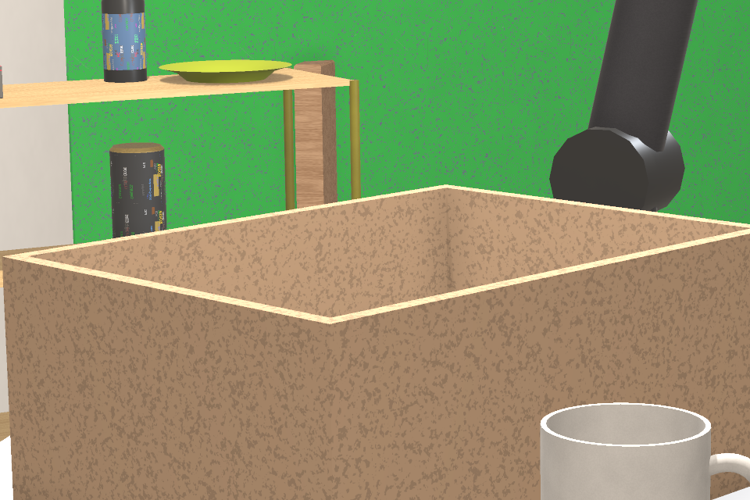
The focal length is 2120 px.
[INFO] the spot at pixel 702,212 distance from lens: 15.1 feet
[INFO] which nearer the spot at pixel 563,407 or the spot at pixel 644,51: the spot at pixel 563,407
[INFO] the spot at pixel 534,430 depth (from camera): 4.1 feet
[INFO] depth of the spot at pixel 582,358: 4.1 feet
